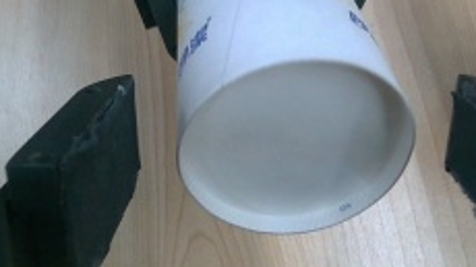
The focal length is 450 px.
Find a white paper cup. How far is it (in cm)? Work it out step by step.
Pixel: (299, 129)
Endpoints: (178, 65), (384, 62)
Apparent span = sqrt((384 - 178)^2 + (65 - 62)^2) = 206 px
True span ≈ 4.8 cm
Depth = focal length * true span / apparent span = 450 * 4.8 / 206 = 10.5 cm
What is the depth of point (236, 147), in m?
0.105
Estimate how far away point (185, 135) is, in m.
0.098
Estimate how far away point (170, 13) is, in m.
0.150
